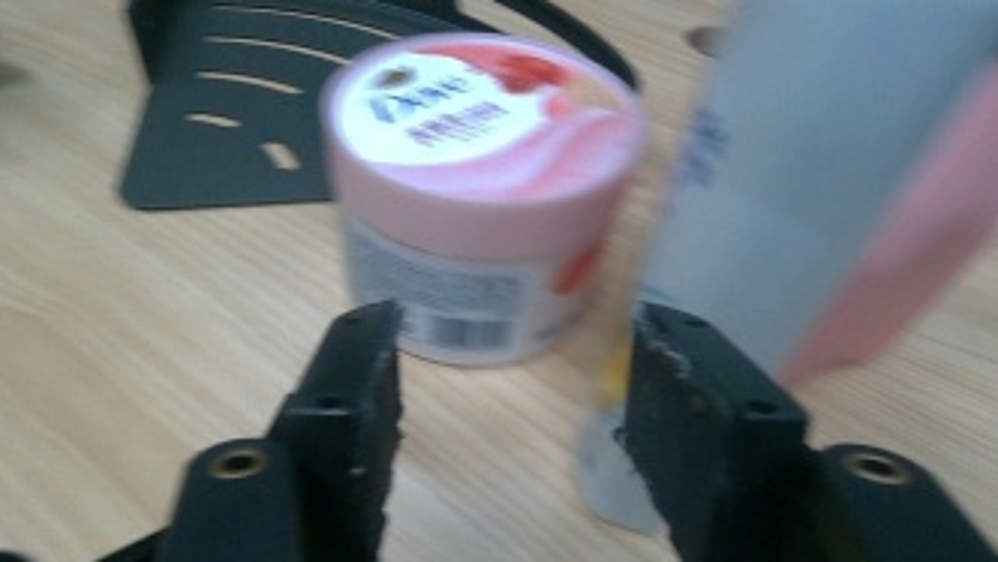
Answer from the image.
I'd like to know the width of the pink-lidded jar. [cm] 8.1
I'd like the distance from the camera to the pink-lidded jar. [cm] 17.0
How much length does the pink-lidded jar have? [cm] 11.5
